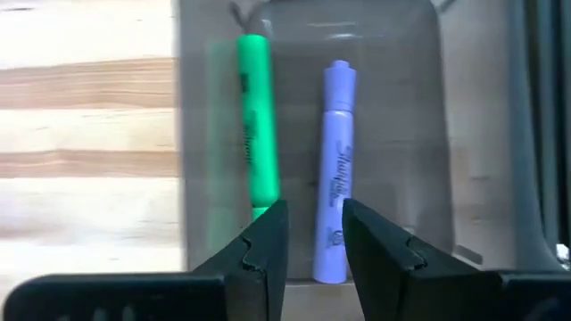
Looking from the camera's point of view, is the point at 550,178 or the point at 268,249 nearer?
the point at 268,249

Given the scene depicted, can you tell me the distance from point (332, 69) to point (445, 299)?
0.146 m

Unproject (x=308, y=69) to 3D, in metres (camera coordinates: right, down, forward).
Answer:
(0.010, -0.056, 0.176)

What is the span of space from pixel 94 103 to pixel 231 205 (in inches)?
4.28

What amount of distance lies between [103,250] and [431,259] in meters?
0.191

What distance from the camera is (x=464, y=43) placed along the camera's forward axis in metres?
0.173

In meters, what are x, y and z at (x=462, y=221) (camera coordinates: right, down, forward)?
(0.102, 0.036, 0.170)

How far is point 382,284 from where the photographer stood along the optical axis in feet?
0.229

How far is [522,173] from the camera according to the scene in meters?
0.170

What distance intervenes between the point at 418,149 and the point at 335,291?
0.099 meters

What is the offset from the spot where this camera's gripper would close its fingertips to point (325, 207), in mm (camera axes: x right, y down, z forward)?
(9, 8, 57)

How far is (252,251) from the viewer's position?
0.217 feet

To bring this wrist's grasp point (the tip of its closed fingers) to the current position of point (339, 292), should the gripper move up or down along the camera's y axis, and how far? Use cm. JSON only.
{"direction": "down", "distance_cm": 6.1}

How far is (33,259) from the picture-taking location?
0.180 metres

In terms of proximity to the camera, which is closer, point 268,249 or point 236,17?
point 268,249

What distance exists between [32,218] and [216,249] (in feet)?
0.393

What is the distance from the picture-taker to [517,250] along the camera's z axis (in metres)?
0.169

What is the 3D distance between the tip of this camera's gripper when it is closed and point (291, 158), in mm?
69

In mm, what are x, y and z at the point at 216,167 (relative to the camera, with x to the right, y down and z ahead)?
(-46, 4, 177)

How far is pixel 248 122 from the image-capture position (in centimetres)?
16.2

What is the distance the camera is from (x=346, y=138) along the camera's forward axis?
0.167 metres

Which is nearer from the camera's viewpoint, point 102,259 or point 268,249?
point 268,249

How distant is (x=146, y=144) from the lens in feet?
0.587

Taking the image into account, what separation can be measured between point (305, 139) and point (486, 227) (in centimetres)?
12.0

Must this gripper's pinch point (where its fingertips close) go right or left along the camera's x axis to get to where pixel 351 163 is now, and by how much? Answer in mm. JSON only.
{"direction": "right", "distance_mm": 25}
